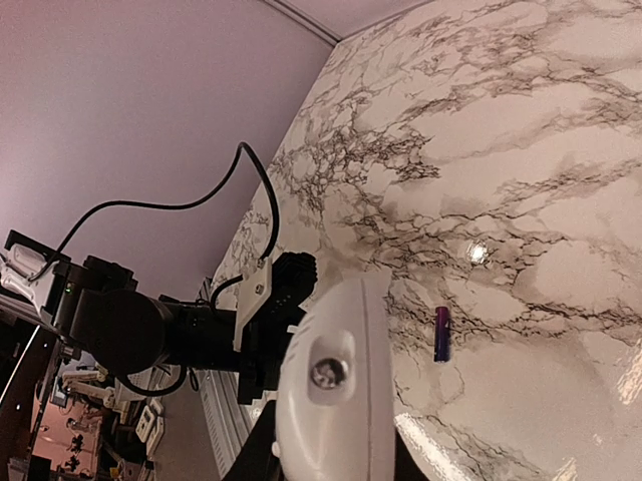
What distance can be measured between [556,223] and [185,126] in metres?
0.79

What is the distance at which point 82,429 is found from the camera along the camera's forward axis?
9.098ft

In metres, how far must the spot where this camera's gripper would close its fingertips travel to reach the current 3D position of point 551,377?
0.16

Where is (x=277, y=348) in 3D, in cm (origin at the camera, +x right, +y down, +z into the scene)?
(-2.9, 8.8, 26.7)

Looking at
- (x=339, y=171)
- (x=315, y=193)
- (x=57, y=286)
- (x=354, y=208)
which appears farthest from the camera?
(x=315, y=193)

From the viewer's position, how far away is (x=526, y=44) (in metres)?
0.27

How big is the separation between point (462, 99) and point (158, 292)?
2.669 feet

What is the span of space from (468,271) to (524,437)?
134 millimetres

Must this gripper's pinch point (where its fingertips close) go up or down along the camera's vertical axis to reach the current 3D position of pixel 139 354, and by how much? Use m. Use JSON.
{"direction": "down", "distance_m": 0.024}

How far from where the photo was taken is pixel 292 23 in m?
0.80

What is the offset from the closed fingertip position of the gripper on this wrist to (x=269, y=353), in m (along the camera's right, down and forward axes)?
(-0.037, 0.040, 0.168)

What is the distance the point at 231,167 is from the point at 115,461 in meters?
3.49

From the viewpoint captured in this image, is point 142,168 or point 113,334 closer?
point 113,334

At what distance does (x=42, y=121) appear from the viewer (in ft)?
2.02

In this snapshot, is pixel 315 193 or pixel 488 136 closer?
pixel 488 136

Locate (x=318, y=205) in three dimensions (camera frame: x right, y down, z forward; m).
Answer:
(0.008, -0.047, 0.512)

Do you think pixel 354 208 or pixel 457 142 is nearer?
pixel 457 142

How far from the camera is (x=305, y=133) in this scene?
0.69m

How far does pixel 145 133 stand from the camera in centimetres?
73.5

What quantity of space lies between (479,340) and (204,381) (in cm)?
56.8

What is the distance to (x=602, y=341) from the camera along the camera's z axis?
146mm

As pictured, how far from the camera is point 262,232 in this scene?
2.180 ft

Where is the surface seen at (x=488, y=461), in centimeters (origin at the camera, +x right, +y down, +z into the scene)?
(11.3, 14.5, 17.2)

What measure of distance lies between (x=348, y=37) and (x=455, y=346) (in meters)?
0.77

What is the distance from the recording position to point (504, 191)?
0.818 feet

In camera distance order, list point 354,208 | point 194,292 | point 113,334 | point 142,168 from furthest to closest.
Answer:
1. point 194,292
2. point 142,168
3. point 354,208
4. point 113,334

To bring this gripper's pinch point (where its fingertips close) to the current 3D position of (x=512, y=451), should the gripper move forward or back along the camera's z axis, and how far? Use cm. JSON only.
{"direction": "forward", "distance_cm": 6.9}
